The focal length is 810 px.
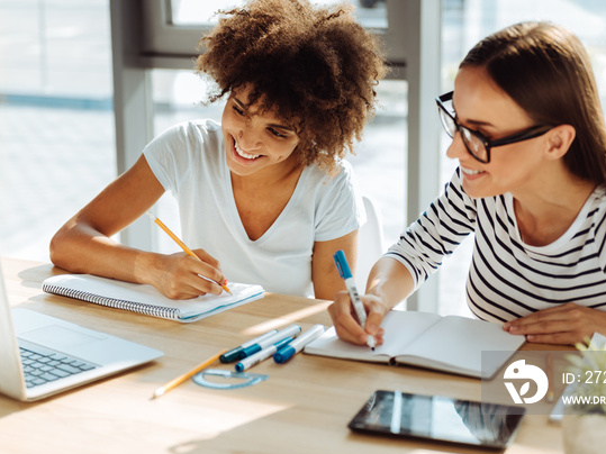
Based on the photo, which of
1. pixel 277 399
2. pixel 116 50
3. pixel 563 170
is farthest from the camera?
pixel 116 50

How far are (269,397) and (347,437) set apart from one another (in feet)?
0.52

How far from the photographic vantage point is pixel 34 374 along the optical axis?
3.84ft

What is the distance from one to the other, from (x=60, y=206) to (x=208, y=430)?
8.22ft

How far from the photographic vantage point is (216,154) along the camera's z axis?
1.96 metres

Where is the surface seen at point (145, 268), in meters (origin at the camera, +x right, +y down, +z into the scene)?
(-0.31, 0.08, 1.58)

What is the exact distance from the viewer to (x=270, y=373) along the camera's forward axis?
1208 millimetres

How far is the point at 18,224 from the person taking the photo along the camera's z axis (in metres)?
3.44

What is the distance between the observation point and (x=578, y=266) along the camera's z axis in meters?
1.43

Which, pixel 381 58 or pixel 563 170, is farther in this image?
pixel 381 58

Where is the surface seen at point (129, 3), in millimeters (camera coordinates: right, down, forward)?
(-582, -751, 2720)

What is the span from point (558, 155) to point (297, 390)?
60 cm

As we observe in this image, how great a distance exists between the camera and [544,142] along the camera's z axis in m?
1.34

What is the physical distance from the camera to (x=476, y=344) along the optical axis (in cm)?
128

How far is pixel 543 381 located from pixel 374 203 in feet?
2.83

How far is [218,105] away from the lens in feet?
9.17

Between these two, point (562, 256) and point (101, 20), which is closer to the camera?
point (562, 256)

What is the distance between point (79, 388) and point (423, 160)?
1455 mm

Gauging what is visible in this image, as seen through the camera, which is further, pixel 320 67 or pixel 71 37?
pixel 71 37

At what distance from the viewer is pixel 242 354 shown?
4.09 ft

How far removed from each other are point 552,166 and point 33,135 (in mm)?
2433

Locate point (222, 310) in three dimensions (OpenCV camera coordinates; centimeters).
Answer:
(-15, 15, 148)

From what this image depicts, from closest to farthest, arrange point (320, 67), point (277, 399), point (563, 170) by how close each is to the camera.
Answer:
1. point (277, 399)
2. point (563, 170)
3. point (320, 67)
